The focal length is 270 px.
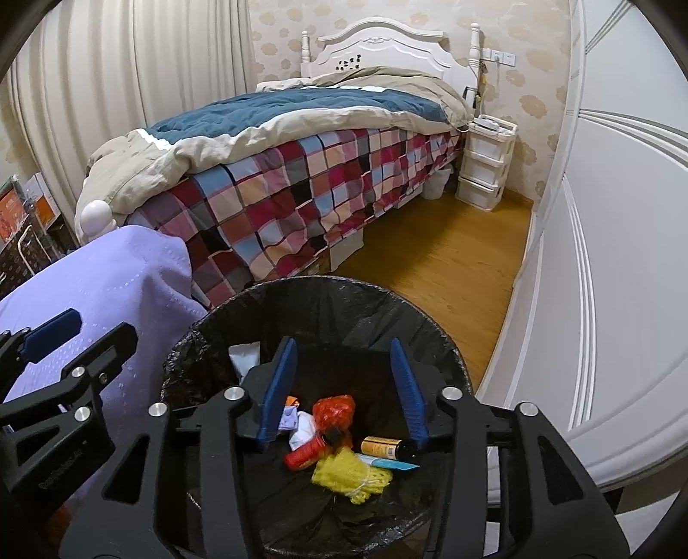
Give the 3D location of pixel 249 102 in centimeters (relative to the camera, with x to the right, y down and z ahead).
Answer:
(-42.0, -77.4, 92.9)

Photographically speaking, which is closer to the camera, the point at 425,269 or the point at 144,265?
the point at 144,265

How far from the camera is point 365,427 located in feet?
0.87

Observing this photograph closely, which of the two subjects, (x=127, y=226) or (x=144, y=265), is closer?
(x=144, y=265)

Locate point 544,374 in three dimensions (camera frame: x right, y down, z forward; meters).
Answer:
(0.295, 0.143, 0.289)

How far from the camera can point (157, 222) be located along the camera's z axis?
1.233ft

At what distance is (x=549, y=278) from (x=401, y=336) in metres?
0.49

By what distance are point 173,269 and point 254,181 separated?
0.31 m

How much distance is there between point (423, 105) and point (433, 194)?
650mm

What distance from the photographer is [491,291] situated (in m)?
1.01

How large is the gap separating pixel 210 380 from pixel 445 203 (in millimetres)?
1607

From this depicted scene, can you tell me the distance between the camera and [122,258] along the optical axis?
0.697 feet

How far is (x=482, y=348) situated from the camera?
32.31 inches

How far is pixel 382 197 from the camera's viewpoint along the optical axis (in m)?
0.94

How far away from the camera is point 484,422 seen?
6.1cm

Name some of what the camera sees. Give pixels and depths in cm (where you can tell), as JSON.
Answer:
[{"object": "orange net", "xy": [336, 408]}, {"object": "yellow net", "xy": [353, 473]}, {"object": "red bottle", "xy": [308, 451], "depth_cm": 22.5}]

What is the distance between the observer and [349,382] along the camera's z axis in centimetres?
27.7

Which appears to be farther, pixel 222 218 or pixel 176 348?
pixel 222 218
